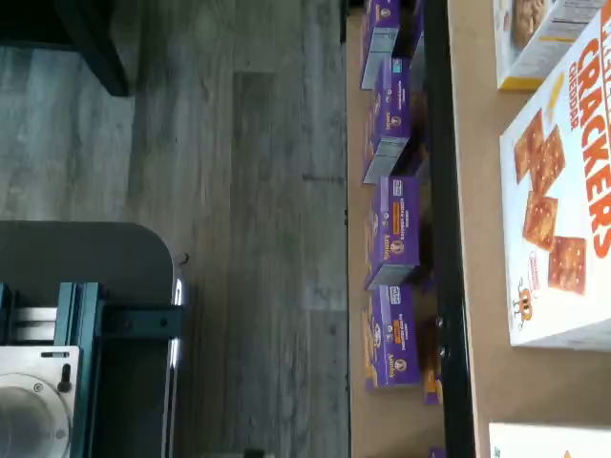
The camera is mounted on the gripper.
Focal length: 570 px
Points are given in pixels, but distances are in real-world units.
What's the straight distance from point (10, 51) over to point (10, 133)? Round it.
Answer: 18 centimetres.
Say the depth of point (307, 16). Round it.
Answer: 116 centimetres.
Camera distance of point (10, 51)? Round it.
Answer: 113 centimetres.
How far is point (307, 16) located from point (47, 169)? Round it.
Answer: 58 centimetres.
